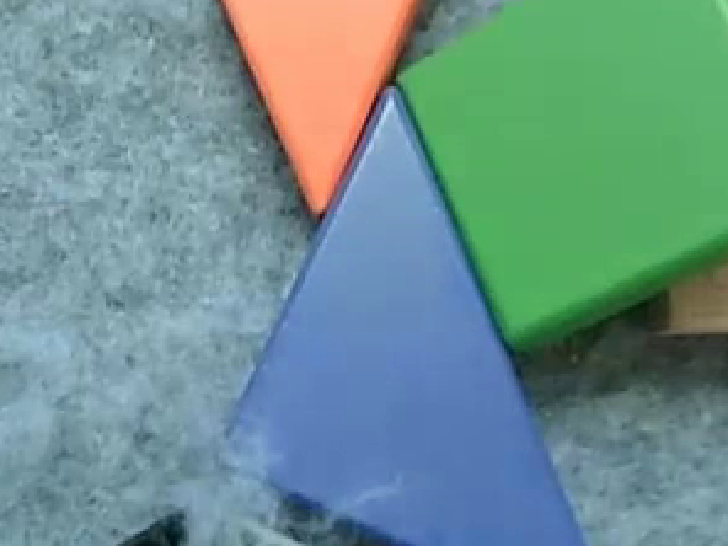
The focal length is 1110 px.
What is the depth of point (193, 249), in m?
0.13
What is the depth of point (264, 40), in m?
0.13
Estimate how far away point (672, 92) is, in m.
0.11
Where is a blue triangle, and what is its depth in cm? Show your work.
Pixel: (416, 421)
Opposite edges: (255, 468), (509, 362)
Span in pixels = √((509 − 255)² + (468 − 362)²) = 275 px
Physical span ≈ 3.0 cm
Distance from the camera = focal length × physical span ÷ span in pixels = 1110 × 3.0 ÷ 275 = 12.1 cm
